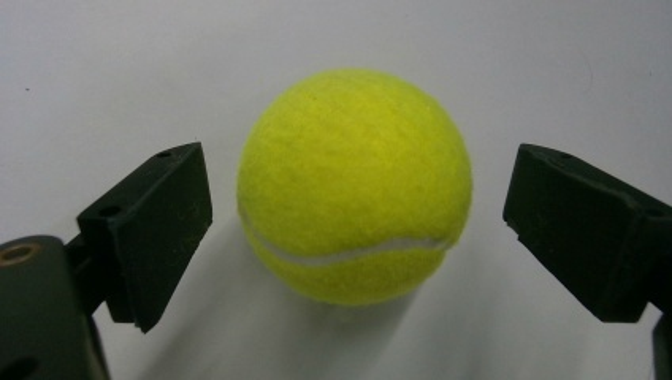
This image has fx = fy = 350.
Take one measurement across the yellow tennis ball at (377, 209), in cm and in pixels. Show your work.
Actual size: about 5.8 cm
Edge pixels: (271, 103), (436, 268)
Size in the image = sqrt((436 - 271)^2 + (268 - 103)^2) = 233 px
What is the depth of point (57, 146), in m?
0.127
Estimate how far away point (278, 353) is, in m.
0.109
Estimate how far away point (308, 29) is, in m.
0.174
